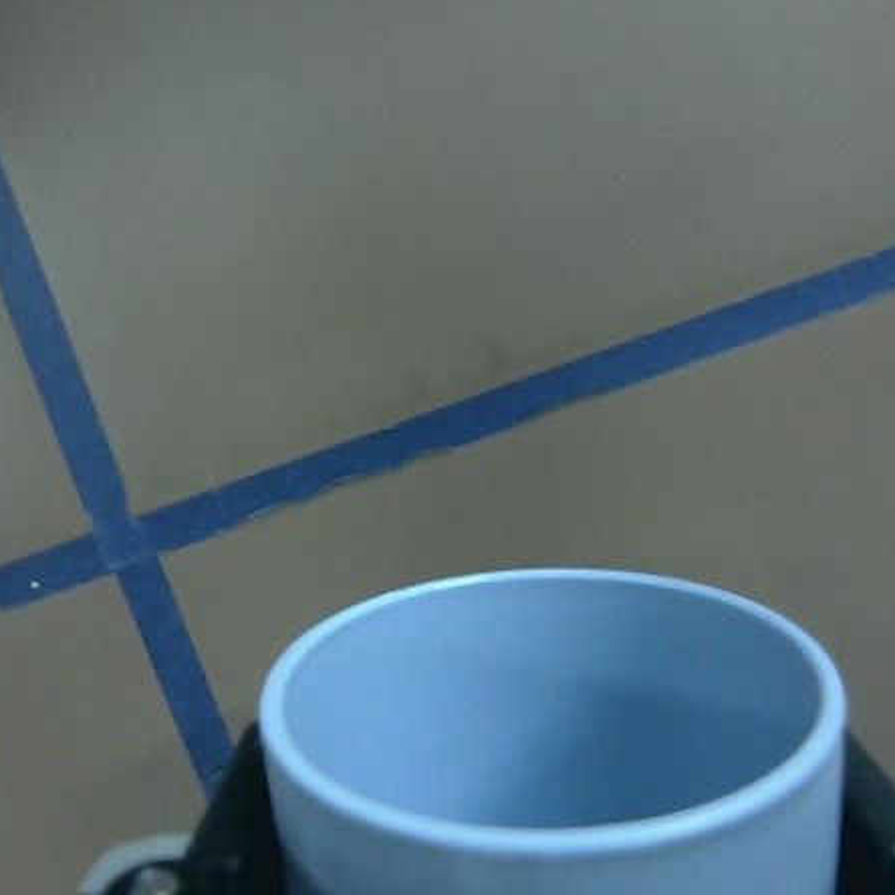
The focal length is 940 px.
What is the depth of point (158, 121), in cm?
20.2
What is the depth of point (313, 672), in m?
0.155
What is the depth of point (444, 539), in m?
0.213
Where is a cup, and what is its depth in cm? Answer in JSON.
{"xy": [525, 732], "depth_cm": 15.8}
